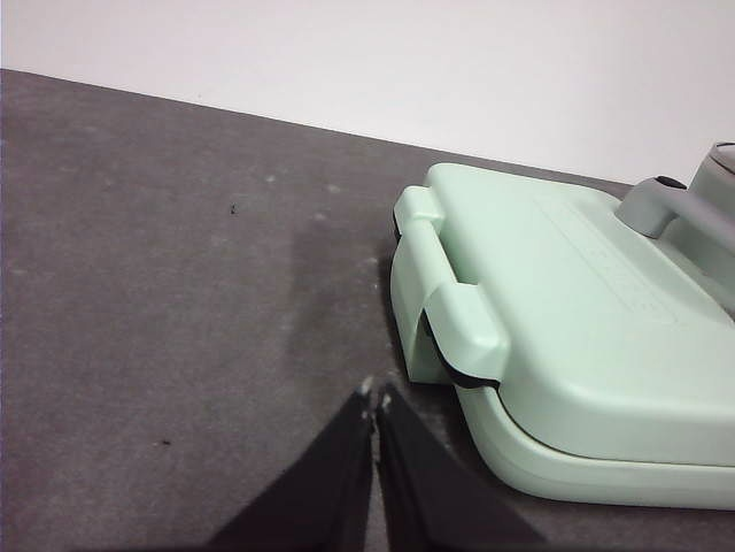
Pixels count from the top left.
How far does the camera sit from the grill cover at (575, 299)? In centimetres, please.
approx. 25.9 centimetres
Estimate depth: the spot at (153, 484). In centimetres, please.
approx. 22.3 centimetres
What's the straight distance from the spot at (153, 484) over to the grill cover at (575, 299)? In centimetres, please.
approx. 21.1 centimetres
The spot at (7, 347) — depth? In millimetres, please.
approx. 266 millimetres
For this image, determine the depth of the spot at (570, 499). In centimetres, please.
approx. 23.5 centimetres
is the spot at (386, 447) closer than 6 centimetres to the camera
no
